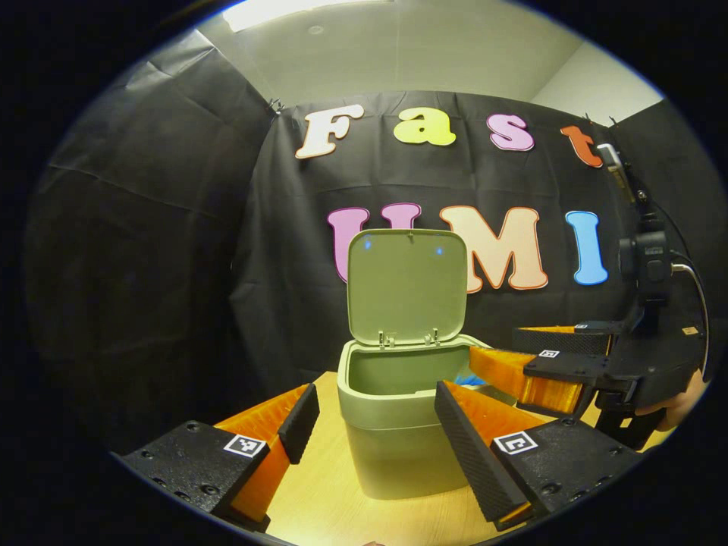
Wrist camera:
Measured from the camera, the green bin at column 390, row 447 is 18.0 centimeters away.
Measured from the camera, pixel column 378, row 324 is 35.9 centimeters away.
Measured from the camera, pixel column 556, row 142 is 59.0 centimeters away.
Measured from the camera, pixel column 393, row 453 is 18.2 centimeters away.
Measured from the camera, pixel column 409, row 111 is 73.0 centimeters away.
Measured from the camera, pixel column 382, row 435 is 17.7 centimeters away.
